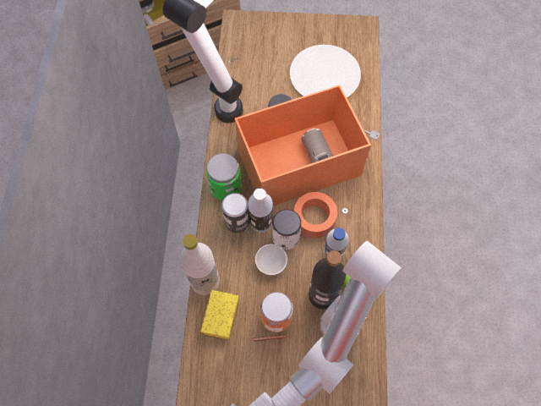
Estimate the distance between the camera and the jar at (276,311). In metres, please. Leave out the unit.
1.35
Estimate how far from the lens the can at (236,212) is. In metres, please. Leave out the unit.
1.44
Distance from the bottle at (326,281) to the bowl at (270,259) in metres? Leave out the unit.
0.27
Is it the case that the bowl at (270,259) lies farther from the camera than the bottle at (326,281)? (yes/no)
Yes.
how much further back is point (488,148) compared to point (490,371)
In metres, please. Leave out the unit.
0.41
